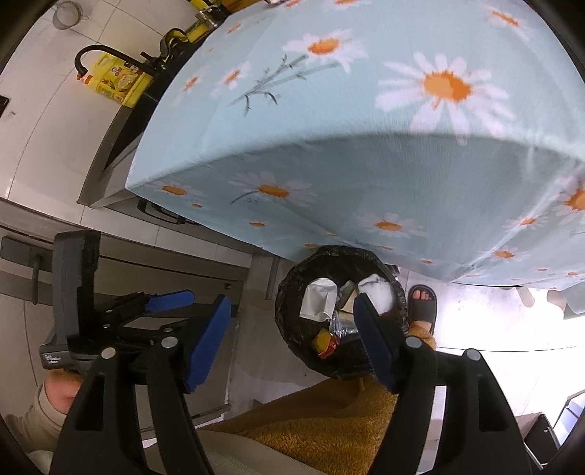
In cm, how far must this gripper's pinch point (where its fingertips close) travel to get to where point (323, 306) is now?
33.6

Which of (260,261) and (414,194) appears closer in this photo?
(414,194)

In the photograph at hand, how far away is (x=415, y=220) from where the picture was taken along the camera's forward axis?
0.459 ft

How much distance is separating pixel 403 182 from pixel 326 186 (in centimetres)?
4.5

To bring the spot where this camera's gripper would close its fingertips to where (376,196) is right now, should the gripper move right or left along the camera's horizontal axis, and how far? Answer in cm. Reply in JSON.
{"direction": "right", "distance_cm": 4.9}

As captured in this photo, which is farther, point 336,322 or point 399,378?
point 336,322

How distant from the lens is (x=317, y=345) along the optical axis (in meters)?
0.44

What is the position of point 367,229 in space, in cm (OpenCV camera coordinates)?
(7.2, -1.2, 20.0)

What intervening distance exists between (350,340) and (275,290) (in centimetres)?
68.9

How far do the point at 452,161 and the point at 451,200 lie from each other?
0.04 metres

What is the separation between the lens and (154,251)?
710 mm

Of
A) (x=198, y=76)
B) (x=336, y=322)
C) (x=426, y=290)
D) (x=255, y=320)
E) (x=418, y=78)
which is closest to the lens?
(x=418, y=78)

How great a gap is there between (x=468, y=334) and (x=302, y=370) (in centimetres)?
74.8

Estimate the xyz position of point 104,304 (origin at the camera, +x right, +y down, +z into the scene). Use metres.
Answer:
(-0.195, 0.065, 0.169)

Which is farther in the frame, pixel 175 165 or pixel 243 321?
pixel 243 321

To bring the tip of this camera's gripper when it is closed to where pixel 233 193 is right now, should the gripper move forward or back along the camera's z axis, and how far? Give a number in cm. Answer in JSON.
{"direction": "forward", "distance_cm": 4.5}

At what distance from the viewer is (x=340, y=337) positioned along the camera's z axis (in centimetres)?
42.0

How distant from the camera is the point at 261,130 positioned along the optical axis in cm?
9.5

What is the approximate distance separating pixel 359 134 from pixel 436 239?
14.5 cm

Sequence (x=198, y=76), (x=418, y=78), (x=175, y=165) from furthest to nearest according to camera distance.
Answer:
(x=198, y=76)
(x=175, y=165)
(x=418, y=78)

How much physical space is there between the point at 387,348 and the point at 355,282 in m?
0.37

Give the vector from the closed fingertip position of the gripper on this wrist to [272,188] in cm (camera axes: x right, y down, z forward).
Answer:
(-1.3, -7.3, 1.9)

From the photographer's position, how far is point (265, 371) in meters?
1.02

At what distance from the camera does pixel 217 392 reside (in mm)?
1047

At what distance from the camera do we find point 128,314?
6.80 inches

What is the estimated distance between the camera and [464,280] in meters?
0.33

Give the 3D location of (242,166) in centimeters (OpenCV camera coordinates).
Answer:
(-2.6, -4.3, 11.9)
